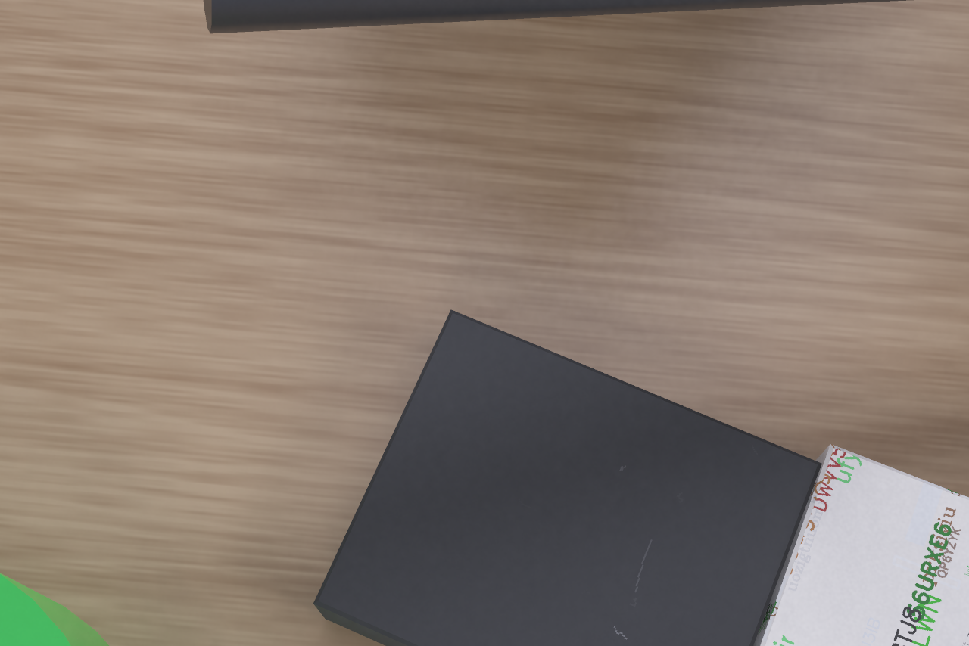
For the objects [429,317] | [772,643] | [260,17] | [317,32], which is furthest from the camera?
[317,32]

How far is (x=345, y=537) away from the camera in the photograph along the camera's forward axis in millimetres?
310

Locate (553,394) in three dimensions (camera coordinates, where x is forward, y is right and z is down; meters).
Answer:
(0.318, 0.014, 0.015)

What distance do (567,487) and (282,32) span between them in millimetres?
137

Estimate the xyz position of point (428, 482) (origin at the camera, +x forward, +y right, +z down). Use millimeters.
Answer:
(313, -11, 32)

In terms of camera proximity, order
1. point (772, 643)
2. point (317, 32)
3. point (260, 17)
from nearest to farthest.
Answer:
point (260, 17)
point (772, 643)
point (317, 32)

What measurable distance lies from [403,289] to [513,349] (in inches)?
1.64

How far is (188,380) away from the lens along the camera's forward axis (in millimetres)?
346

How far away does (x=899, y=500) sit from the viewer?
30.9 centimetres

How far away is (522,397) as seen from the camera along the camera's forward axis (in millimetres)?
318

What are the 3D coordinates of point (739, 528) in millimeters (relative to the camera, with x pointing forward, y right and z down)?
(310, 51, 41)

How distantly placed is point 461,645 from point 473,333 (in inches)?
2.53

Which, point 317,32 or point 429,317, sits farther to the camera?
point 317,32

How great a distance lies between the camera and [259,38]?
0.372 metres

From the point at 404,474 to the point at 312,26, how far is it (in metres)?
0.113

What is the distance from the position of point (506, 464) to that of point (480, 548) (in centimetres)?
1.8

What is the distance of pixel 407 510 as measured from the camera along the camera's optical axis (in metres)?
0.311

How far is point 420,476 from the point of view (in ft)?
1.027

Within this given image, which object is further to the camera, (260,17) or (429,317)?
(429,317)

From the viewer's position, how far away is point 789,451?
12.39 inches

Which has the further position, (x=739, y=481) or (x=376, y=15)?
(x=739, y=481)

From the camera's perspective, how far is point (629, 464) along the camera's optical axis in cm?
31.4

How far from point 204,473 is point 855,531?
0.457 feet
